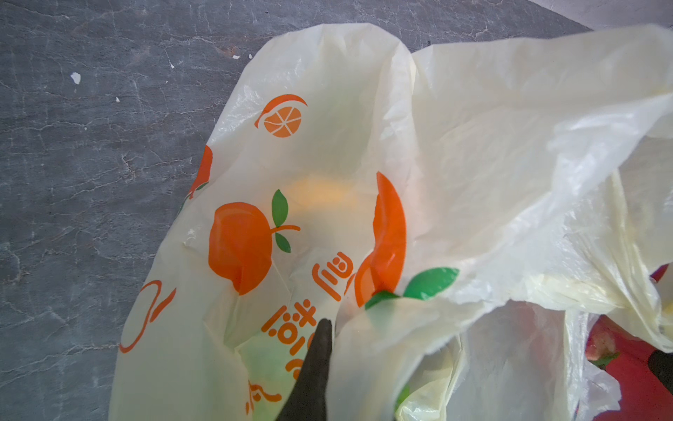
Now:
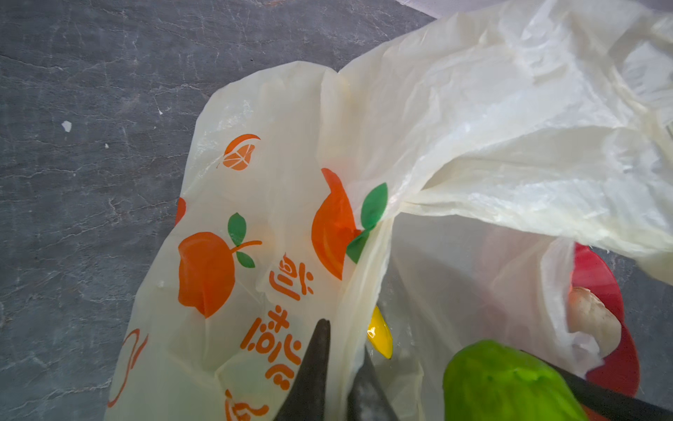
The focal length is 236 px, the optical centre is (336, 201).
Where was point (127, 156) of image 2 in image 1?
[138, 111]
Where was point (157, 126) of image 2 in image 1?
[169, 81]
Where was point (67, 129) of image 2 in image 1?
[77, 81]
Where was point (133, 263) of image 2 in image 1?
[148, 221]
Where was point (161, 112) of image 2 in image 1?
[173, 65]
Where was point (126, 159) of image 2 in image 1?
[137, 114]
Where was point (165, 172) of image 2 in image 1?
[179, 128]
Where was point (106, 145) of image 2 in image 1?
[117, 99]
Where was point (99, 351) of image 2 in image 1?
[117, 309]
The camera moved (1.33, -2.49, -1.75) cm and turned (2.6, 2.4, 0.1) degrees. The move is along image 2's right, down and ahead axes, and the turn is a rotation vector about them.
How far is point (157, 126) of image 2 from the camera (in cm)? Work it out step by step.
Same point in image 1: (169, 81)
Lens distortion: small, but non-square pixels can throw off triangulation
Depth by eye ≈ 23.1 cm
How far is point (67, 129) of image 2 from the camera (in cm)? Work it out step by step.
Same point in image 1: (77, 81)
Lens distortion: small, but non-square pixels can throw off triangulation
Depth by eye ≈ 20.7 cm
